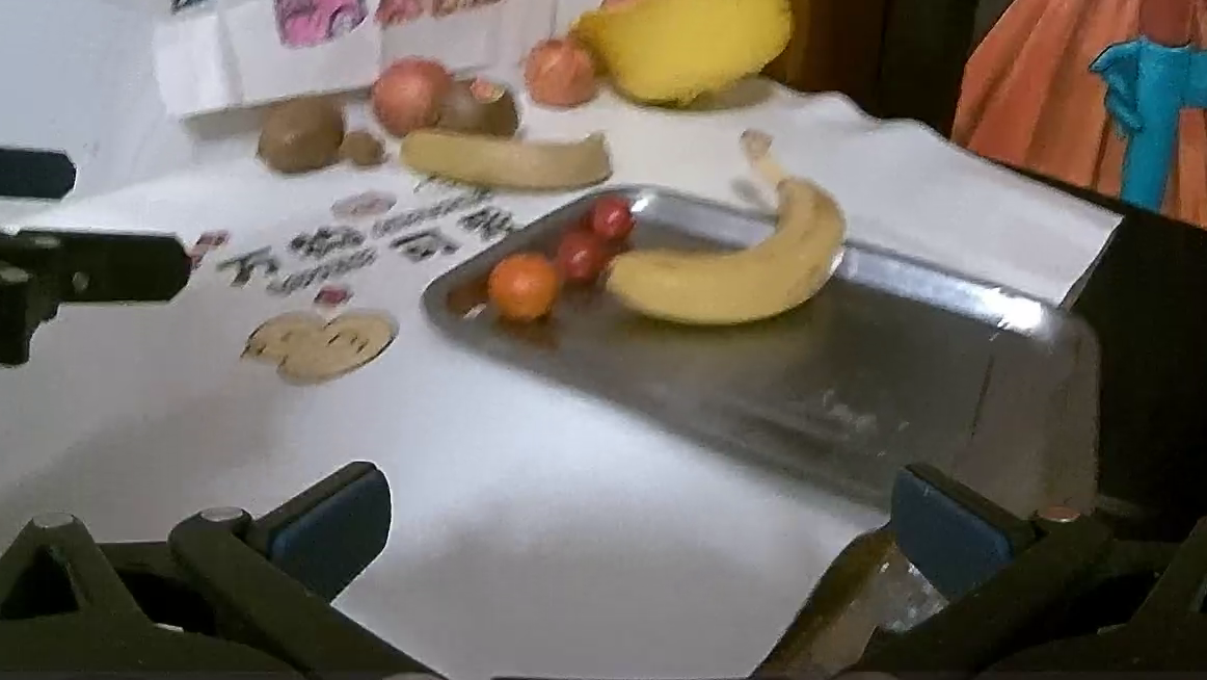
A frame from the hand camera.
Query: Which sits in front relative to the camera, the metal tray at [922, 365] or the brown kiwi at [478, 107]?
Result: The metal tray.
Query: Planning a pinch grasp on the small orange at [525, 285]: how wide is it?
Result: About 3 centimetres.
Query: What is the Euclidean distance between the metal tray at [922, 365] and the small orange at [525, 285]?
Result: About 19 centimetres.
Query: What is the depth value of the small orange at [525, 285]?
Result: About 36 centimetres.
